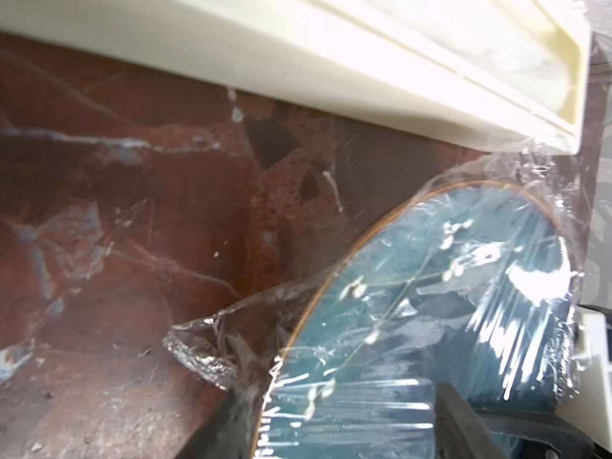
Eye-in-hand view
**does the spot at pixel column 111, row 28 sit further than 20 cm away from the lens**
No.

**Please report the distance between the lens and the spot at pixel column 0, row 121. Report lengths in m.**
Approx. 0.120 m.

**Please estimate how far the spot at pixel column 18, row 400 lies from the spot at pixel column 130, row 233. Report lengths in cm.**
Approx. 6.3 cm.

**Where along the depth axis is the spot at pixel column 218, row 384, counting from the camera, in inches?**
Approx. 6.9 in.

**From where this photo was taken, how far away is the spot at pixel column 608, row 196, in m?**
Approx. 0.612 m.

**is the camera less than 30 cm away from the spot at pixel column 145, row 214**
Yes.

